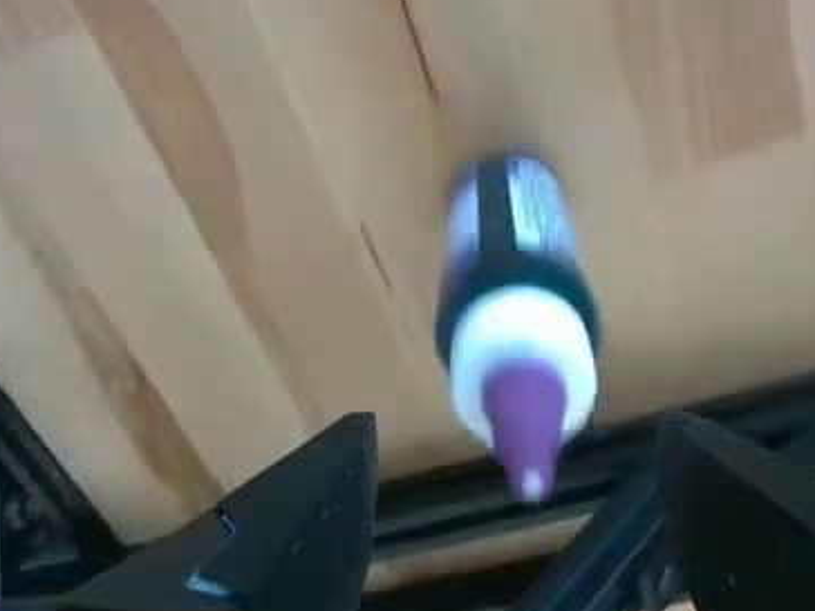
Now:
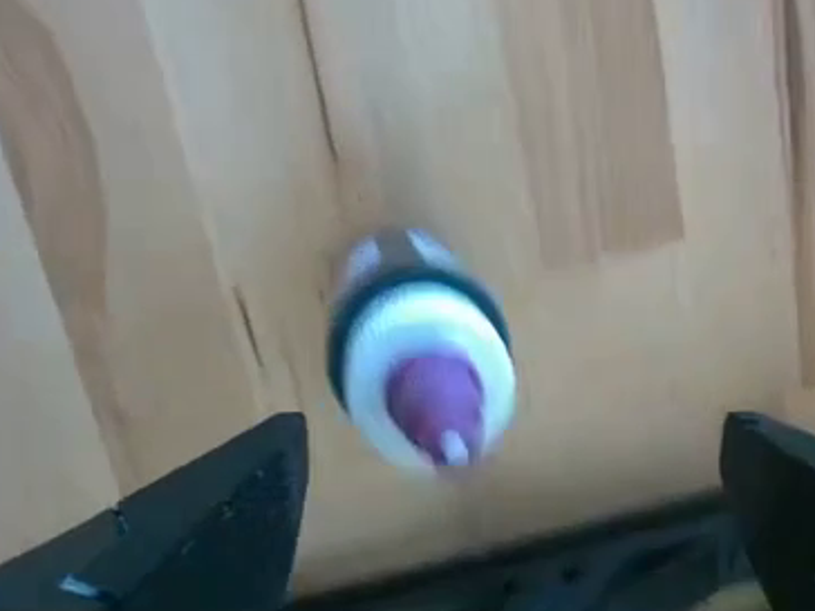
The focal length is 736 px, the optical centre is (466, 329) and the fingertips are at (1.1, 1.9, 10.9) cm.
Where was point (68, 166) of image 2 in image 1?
[195, 129]
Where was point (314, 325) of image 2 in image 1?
[431, 257]
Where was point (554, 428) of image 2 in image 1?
[674, 315]
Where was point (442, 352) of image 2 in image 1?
[531, 365]
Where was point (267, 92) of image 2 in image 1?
[362, 42]
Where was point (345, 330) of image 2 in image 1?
[452, 321]
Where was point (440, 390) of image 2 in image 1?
[522, 422]
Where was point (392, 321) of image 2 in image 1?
[488, 331]
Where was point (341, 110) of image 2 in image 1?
[435, 48]
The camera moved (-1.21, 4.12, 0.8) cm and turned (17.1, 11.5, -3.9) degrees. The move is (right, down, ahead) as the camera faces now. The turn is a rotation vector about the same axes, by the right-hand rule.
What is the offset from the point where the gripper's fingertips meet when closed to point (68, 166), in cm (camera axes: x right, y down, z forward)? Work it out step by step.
In image 1: (195, 129)
Lens distortion: small
Corrected for the turn = (195, 129) rotated by (-17.1, -11.5, 3.9) degrees = (34, 322)
Parallax in y = 322 − 166 = 156 px
Pixels from centre = 322 − 329 = -7 px
Depth = (focal length × move down − pixels from centre × move ahead) ÷ parallax = (736 × 4.12 − (-7) × 0.8) ÷ 156 = (3032.32 − (-5.6)) ÷ 156 = 3037.92 ÷ 156 = 19.5 cm
Right of the camera ≈ -10.7 cm
Down from the camera ≈ -4.4 cm
From the fingertips = (right, down, depth) − fingertips = (-10.7, -4.4, 19.5) − (1.1, 1.9, 10.9) = (-11.8, -6.3, 8.6) cm
Would the fingertips close on that exact spot? no
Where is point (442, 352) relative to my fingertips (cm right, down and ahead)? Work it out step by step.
In image 1: (531, 365)
Lens distortion: small
Corrected for the turn = (531, 365) rotated by (-17.1, -11.5, 3.9) degrees = (370, 596)
Parallax in y = 596 − 352 = 244 px
Pixels from centre = 596 − 329 = 267 px
Depth = (focal length × move down − pixels from centre × move ahead) ÷ parallax = (736 × 4.12 − 267 × 0.8) ÷ 244 = (3032.32 − 213.6) ÷ 244 = 2818.72 ÷ 244 = 11.6 cm
Right of the camera = (x − centre x) × depth ÷ focal length = (442 − 466) × 11.6 ÷ 736 = -0.4 cm
Down from the camera = (y − centre y) × depth ÷ focal length = (352 − 329) × 11.6 ÷ 736 = 0.4 cm
From the fingertips = (right, down, depth) − fingertips = (-0.4, 0.4, 11.6) − (1.1, 1.9, 10.9) = (-1.5, -1.5, 0.7) cm
Would the fingertips close on that exact spot? maybe
